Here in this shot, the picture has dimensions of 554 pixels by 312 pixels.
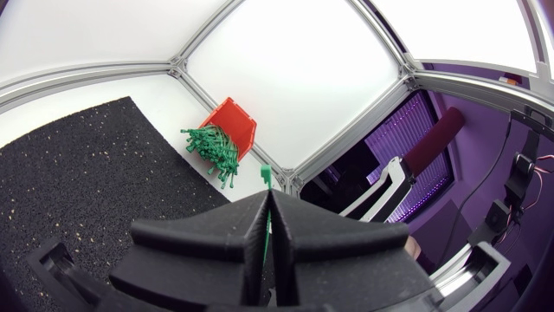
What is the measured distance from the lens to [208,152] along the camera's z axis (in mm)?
426

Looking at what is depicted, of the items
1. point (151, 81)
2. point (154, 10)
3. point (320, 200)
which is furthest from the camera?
point (320, 200)

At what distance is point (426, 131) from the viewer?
7.835ft

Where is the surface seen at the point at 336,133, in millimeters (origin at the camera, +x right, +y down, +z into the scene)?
(290, -36, 810)

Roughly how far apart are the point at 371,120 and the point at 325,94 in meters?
0.230

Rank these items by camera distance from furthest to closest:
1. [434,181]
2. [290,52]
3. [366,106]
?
[434,181]
[366,106]
[290,52]

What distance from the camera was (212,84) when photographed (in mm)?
767

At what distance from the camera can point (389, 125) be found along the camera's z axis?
95.06 inches

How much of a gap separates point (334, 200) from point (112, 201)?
51.37 inches

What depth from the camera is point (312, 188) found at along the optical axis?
1368 mm

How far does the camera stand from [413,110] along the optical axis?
7.573ft

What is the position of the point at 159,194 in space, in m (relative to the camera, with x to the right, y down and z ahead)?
(-0.206, 0.100, 0.320)

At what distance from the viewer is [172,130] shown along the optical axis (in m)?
0.497

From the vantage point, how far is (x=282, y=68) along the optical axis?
732 millimetres

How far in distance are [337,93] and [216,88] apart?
0.495m

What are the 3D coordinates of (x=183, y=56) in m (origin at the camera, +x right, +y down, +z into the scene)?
(-0.352, -0.347, 0.699)

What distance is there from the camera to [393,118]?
7.775 ft

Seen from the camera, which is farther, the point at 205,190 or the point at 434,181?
the point at 434,181

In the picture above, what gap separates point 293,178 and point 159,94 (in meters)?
0.628

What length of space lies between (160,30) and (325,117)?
2.302ft

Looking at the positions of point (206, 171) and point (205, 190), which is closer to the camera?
point (205, 190)

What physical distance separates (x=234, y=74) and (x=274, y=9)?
316mm

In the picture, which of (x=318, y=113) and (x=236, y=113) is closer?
(x=236, y=113)
